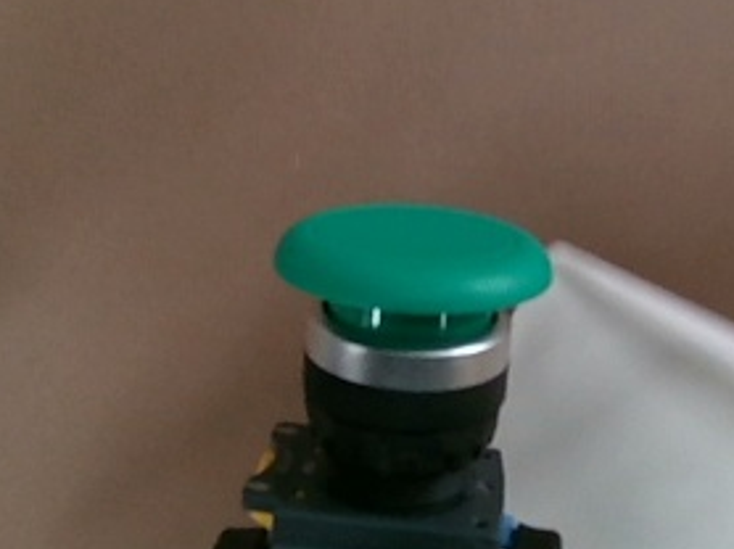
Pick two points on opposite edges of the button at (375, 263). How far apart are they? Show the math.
Actual span ≈ 3.9 cm
Opposite edges: (278, 250), (548, 287)
Span in pixels = √((548 − 278)² + (287 − 250)²) = 273 px
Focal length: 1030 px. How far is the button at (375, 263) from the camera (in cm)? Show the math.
Depth = focal length × actual span ÷ span in pixels = 1030 × 3.9 ÷ 273 = 14.7 cm
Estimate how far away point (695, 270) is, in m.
0.344
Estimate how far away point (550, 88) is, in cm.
33.8
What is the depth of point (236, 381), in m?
0.365
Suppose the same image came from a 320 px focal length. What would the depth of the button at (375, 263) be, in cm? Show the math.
Depth = focal length × actual span ÷ span in pixels = 320 × 3.9 ÷ 273 = 4.6 cm
